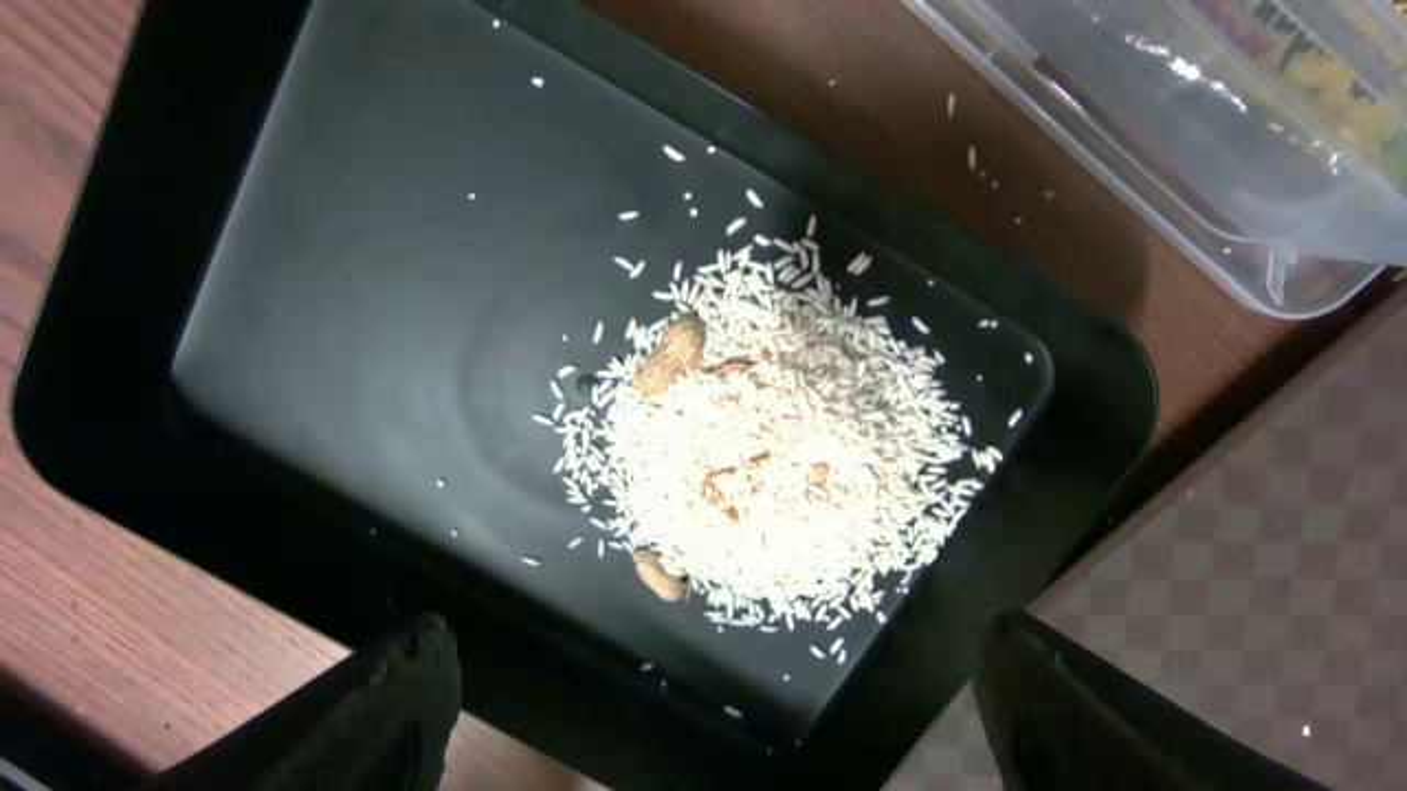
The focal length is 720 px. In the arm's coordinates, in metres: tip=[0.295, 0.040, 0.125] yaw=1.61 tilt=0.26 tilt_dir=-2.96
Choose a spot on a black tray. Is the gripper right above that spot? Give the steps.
Black tray: at (392, 58)
Where the gripper would land: (722, 427)
Offset right in the image ≈ -0.099 m
Offset up in the image ≈ 0.108 m
Image right, in the arm's axes = (cos(yaw), sin(yaw)) = (cos(1.61), sin(1.61)) = (-0.039, 0.999)
Image up, in the arm's axes = (-sin(yaw), cos(yaw)) = (-0.999, -0.039)
Move = offset right · image right + offset up · image up = -0.099 · (-0.039, 0.999) + 0.108 · (-0.999, -0.039) = (-0.104, -0.103) m
Goal = tip + move = (0.295, 0.040) + (-0.104, -0.103) = (0.191, -0.063) m
Distance to move = √((-0.104)² + (-0.103)²) = 0.146 m
Lined up (within 0.02 m)? 0.146 ≥ 0.02, so no
